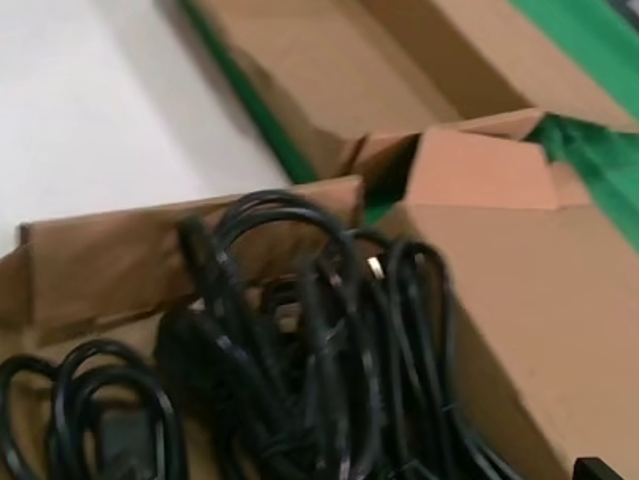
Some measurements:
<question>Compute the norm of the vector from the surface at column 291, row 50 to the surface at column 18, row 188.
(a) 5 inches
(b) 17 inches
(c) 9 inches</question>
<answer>c</answer>
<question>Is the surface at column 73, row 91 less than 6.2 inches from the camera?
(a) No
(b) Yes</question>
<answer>a</answer>
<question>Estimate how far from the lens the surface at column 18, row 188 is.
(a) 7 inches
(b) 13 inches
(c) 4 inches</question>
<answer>b</answer>
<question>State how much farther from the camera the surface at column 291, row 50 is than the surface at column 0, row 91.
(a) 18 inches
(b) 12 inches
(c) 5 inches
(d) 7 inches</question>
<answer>c</answer>
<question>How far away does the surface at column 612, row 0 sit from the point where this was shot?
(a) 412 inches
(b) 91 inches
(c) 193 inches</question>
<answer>b</answer>
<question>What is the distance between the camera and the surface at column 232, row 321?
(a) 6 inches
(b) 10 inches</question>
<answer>b</answer>
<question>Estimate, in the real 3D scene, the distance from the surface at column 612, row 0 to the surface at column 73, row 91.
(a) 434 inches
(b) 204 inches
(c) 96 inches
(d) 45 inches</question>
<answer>c</answer>
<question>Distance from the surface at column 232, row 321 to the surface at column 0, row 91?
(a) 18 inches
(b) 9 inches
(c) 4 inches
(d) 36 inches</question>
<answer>b</answer>
